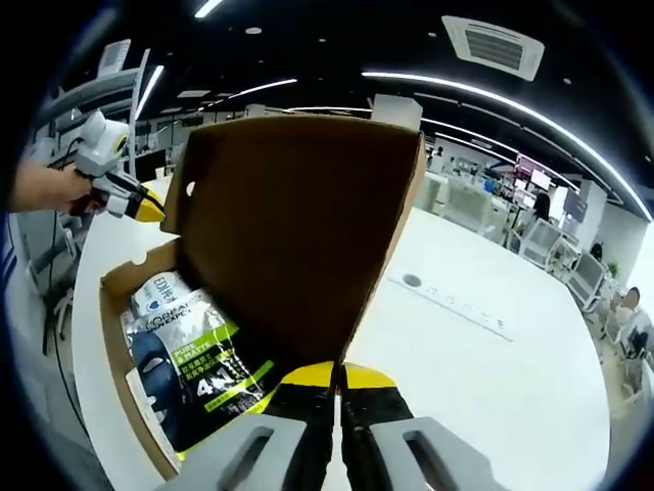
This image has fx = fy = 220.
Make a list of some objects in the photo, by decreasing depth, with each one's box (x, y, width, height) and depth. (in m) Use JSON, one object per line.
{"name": "office chair", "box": [441, 179, 51, 54], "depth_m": 1.729}
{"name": "white power strip panel", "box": [386, 273, 128, 69], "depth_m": 0.365}

